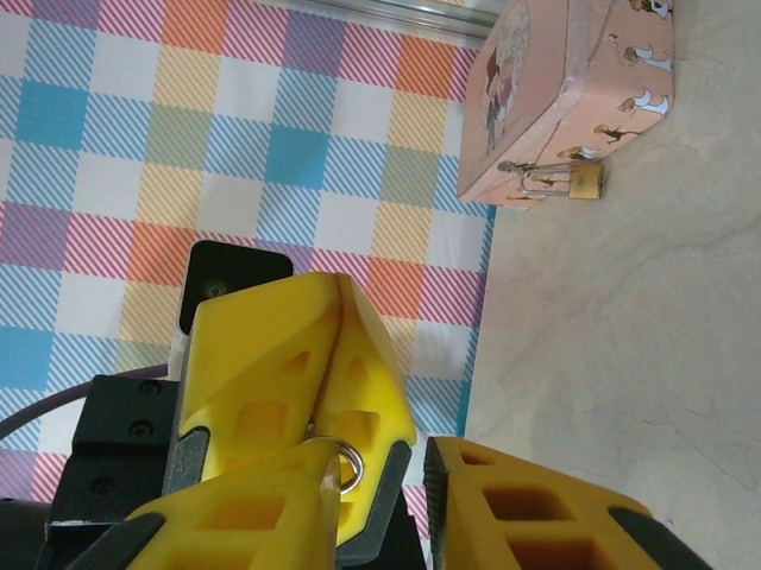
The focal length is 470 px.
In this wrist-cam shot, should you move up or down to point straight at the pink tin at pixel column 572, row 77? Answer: Up
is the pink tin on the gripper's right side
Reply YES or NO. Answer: YES
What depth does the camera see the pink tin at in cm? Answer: 32.8 centimetres
